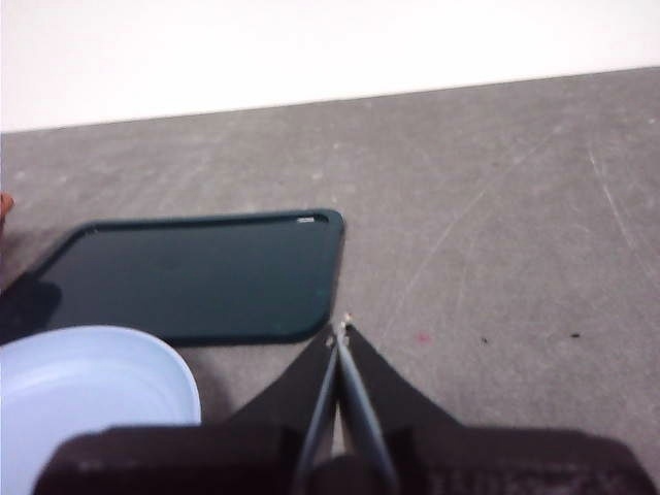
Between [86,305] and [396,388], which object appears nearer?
[396,388]

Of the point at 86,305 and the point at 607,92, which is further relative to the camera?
the point at 607,92

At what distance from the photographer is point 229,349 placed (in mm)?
301

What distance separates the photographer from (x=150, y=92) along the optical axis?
75.2 cm

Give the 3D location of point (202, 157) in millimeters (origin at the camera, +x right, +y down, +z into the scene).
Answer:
(-173, -113, 594)

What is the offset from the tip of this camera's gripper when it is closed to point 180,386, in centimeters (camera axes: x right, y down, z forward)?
(-8.7, 4.7, 13.3)

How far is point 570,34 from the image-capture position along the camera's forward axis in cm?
65.9

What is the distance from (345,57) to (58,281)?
506mm

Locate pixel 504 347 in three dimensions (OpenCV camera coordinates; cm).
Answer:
(9.7, 5.9, 27.3)

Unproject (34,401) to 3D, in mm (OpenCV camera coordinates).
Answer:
(-186, 95, 285)

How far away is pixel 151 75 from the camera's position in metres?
0.74

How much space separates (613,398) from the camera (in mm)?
235

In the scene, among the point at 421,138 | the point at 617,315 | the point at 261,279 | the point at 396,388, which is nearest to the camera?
the point at 396,388

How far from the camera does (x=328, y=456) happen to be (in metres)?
0.11

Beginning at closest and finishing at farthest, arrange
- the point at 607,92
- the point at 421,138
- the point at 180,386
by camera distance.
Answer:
1. the point at 180,386
2. the point at 421,138
3. the point at 607,92

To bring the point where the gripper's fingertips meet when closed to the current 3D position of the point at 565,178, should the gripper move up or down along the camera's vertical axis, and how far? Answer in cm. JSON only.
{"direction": "up", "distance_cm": 9.1}

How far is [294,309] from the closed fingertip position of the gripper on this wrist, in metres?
0.19

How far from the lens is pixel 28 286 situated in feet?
1.24

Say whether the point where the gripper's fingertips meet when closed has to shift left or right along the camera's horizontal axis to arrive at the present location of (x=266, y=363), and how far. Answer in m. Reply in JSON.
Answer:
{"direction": "left", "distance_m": 0.045}

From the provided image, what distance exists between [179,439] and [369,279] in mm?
288

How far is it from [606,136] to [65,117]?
80.5 centimetres

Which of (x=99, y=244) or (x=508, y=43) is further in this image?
(x=508, y=43)

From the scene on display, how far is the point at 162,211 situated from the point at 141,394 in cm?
23.8

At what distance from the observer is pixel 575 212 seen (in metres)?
0.38

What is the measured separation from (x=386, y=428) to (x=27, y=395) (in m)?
0.30

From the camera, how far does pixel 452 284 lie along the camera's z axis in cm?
32.6

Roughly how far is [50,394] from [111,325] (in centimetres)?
5.8
